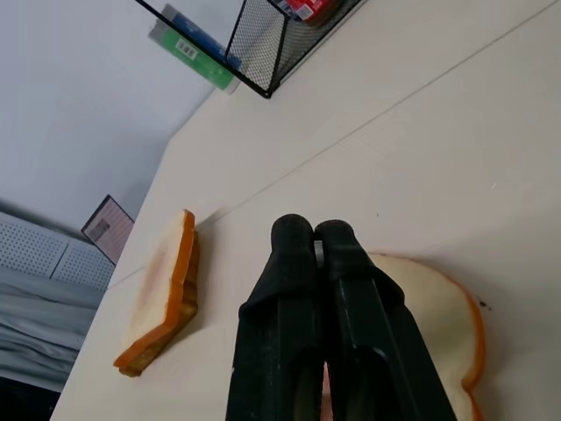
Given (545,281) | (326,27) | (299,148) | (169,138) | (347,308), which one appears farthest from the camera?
(169,138)

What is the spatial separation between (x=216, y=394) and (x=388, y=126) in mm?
191

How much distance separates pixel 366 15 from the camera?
294mm

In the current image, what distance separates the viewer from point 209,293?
283mm

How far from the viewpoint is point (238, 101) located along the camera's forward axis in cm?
48.4

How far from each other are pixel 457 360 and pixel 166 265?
0.813ft

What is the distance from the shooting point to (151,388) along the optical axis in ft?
0.942

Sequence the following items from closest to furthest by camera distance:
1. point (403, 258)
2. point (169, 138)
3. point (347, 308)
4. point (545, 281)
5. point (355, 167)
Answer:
point (347, 308) < point (545, 281) < point (403, 258) < point (355, 167) < point (169, 138)

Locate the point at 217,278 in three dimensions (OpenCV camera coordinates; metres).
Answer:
(-0.049, 0.054, 0.283)

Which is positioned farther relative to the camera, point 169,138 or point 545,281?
point 169,138

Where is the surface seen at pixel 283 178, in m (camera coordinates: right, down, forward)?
(0.005, -0.026, 0.274)

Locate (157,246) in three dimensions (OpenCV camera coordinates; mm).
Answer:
(-122, 35, 351)

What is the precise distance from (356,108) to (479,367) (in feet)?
0.589

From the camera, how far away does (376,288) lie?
0.216 feet

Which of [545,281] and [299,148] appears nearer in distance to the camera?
[545,281]

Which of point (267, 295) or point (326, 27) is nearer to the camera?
point (267, 295)

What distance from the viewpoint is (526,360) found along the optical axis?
99mm

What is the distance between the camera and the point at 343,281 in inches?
2.62

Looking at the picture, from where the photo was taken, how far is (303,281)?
0.214ft

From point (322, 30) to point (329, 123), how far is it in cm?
14.3

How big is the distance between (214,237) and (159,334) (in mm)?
101

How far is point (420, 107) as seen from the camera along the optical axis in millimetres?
187

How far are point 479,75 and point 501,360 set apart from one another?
0.429ft
